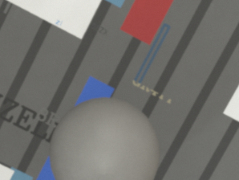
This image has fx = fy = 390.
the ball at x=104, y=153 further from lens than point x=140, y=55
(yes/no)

no

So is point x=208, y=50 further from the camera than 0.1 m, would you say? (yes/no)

yes

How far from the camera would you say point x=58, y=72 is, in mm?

Point x=58, y=72 sits 266 mm from the camera.

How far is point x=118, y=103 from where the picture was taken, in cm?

The range from the camera to point x=118, y=103 is 22.9 cm.

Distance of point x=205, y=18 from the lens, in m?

From where the picture was taken, point x=205, y=18 is about 0.262 m away.

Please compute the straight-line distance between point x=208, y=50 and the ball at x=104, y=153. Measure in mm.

Straight-line distance, point x=208, y=50 to the ball at x=104, y=153: 108 mm.

